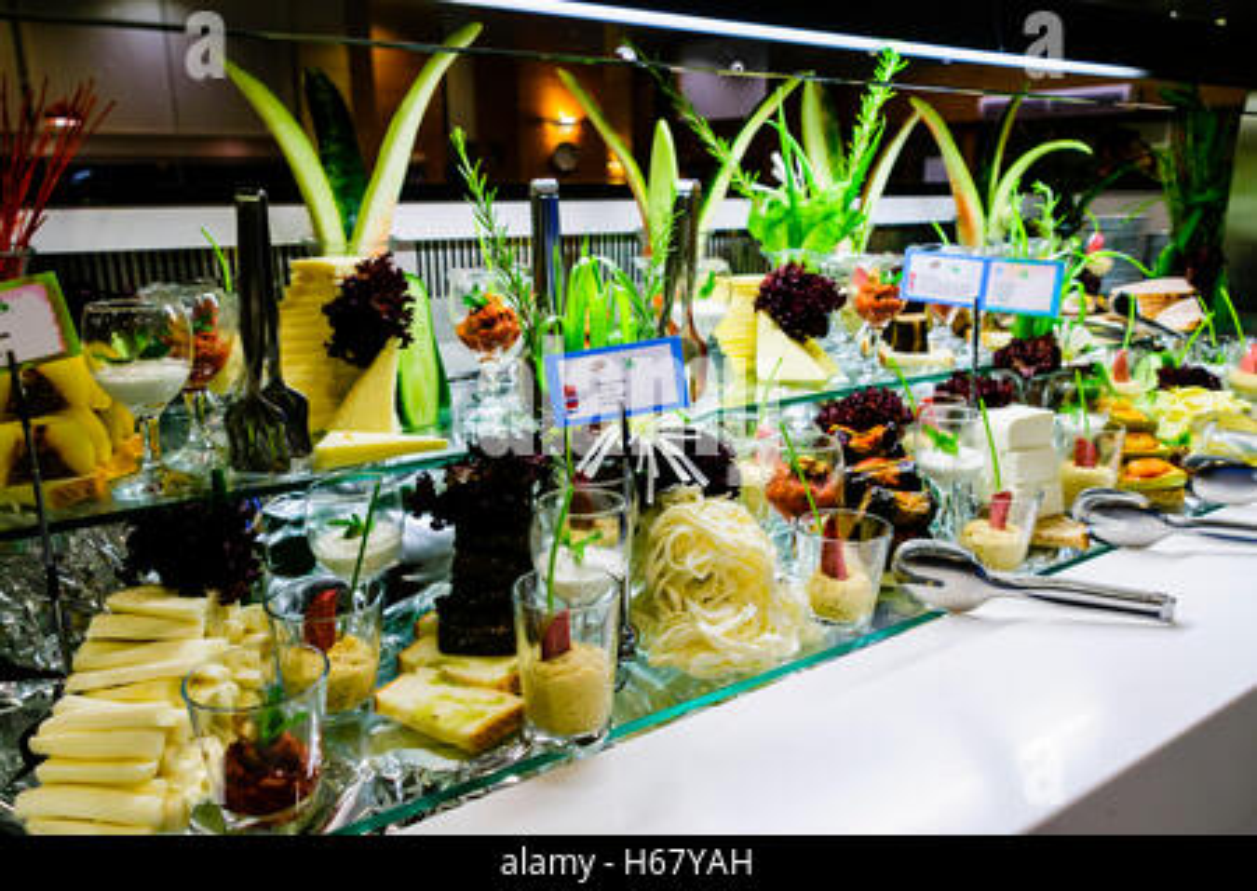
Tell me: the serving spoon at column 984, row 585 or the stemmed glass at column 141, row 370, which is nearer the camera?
the stemmed glass
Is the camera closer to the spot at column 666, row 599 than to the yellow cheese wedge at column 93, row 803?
nope
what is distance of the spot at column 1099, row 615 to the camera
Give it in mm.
approx. 1000mm
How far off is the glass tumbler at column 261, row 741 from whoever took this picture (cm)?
approx. 73.0cm
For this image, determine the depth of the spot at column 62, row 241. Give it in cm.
approx. 108.2cm
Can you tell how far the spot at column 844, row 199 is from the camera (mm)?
approx. 1307mm
